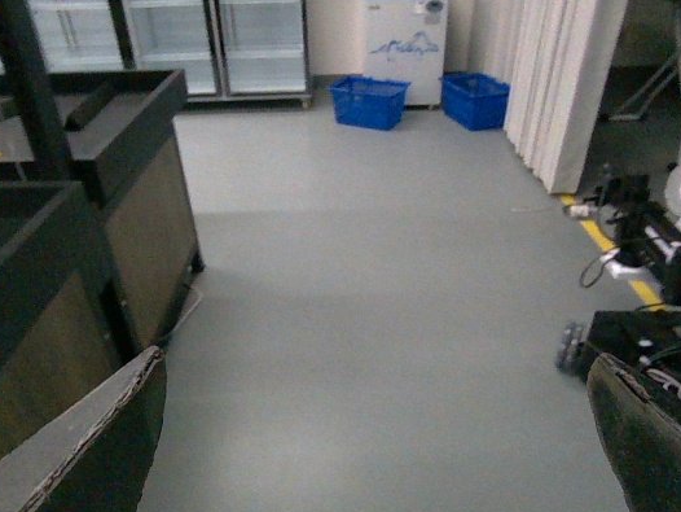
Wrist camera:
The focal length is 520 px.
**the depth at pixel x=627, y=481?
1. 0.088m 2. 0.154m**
1

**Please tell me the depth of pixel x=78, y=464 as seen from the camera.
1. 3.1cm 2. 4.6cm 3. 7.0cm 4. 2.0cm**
3

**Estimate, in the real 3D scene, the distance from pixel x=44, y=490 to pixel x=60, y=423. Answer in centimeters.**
1.3cm.

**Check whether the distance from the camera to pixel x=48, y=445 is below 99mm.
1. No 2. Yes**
2

